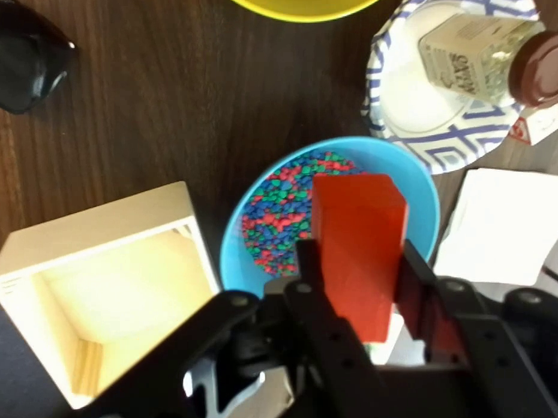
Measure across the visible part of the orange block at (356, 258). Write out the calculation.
True span ≈ 2.8 cm
Endpoints: (320, 258), (399, 258)
Apparent span = 399 − 320 = 79 px
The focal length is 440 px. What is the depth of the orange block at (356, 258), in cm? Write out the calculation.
Depth = focal length × true span ÷ apparent span = 440 × 2.8 ÷ 79 = 15.6 cm
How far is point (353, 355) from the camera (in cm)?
9.1
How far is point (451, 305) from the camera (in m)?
0.117
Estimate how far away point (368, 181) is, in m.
0.165
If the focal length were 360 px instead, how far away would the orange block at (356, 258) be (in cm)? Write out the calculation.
Depth = focal length × true span ÷ apparent span = 360 × 2.8 ÷ 79 = 12.8 cm
